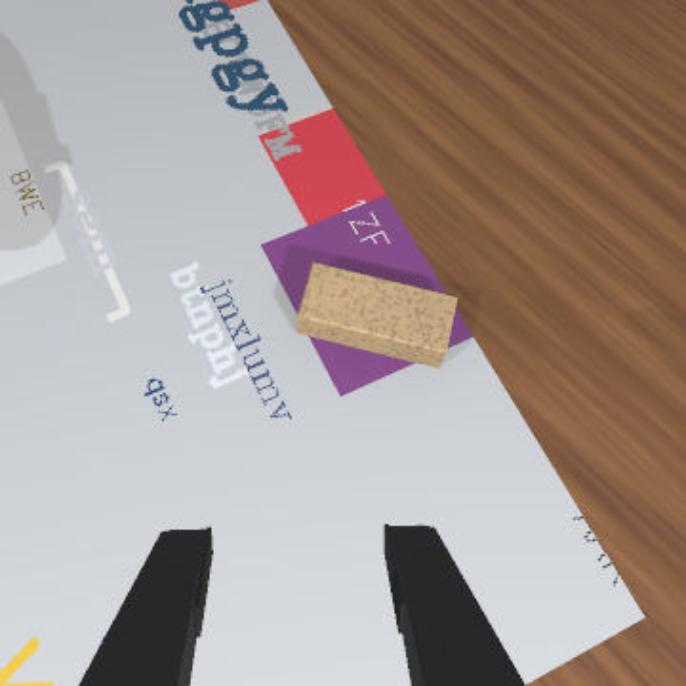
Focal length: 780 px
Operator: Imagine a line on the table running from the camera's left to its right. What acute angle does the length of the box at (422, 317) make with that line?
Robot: Around 13°.
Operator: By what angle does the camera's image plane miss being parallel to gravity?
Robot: Around 66°.
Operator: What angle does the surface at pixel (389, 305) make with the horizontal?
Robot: Around 0°.
